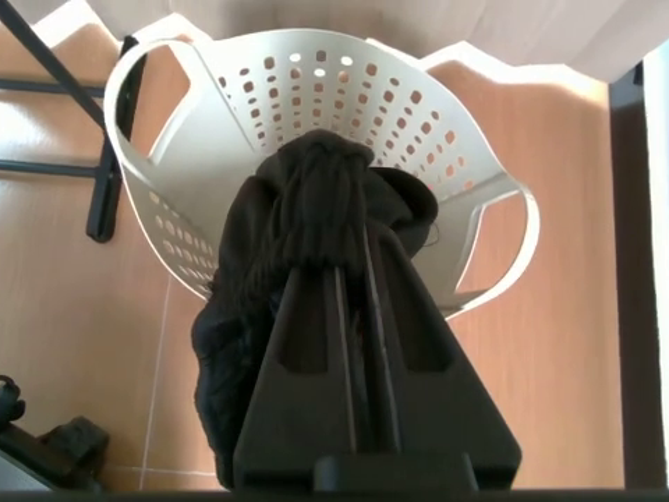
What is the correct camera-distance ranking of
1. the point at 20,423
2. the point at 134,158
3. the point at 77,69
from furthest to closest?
the point at 77,69 → the point at 20,423 → the point at 134,158

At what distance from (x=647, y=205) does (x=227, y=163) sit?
761 millimetres

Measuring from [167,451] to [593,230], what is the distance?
2.976 ft

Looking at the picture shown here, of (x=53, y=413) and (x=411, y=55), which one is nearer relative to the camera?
(x=53, y=413)

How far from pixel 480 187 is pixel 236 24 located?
0.563 m

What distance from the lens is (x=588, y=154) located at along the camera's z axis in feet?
3.179

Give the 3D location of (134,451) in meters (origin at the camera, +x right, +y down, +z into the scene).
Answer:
(-0.342, 0.343, 0.753)

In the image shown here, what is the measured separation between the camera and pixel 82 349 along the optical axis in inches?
30.74

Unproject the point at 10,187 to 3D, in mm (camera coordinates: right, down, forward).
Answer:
(-619, -121, 828)

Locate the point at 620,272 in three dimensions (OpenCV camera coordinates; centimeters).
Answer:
(56.1, 4.3, 90.5)

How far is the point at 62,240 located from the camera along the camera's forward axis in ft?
2.682

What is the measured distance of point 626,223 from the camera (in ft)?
2.973

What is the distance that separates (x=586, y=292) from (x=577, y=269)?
0.045 meters

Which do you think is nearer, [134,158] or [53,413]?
[134,158]

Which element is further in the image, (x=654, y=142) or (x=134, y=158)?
(x=654, y=142)

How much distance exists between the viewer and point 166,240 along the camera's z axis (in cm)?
52.6

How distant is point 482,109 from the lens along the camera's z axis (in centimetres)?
96.9

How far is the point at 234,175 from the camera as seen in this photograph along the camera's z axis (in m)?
0.740

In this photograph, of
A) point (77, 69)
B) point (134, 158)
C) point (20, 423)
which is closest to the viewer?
point (134, 158)

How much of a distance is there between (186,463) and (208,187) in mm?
471

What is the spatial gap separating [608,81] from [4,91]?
122.9 cm

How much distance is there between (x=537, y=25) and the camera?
844 mm

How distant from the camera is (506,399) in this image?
830mm
